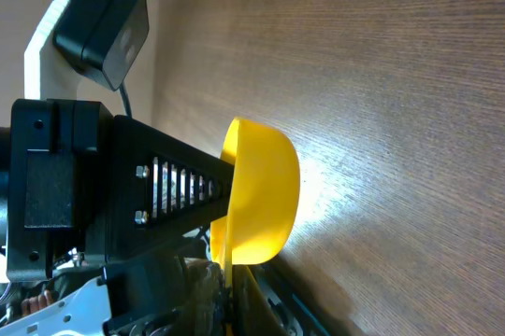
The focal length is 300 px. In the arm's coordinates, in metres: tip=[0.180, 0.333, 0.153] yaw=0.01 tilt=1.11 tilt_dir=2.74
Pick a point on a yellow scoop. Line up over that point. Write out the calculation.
Yellow scoop: pixel (251, 232)
Going straight down, the gripper lands at: (481, 221)
Error right in the picture ≈ -0.021 m
Error up in the picture ≈ 0.007 m, after correcting for the viewing angle (in raw pixels, the point is below the landing spot)
Picture right, in the arm's axes = (cos(yaw), sin(yaw)) = (cos(0.01), sin(0.01)) = (1.000, 0.010)
Picture up, in the arm's axes = (-sin(yaw), cos(yaw)) = (-0.010, 1.000)
Move = error right × picture right + error up × picture up = -0.021 × (1.000, 0.010) + 0.007 × (-0.010, 1.000) = (-0.021, 0.007) m
New position = tip + move = (0.180, 0.333) + (-0.021, 0.007) = (0.159, 0.340) m
Distance to move = √((-0.021)² + 0.007²) = 0.022 m
Lined up before moving (within 0.02 m)? 0.022 ≥ 0.02, so no
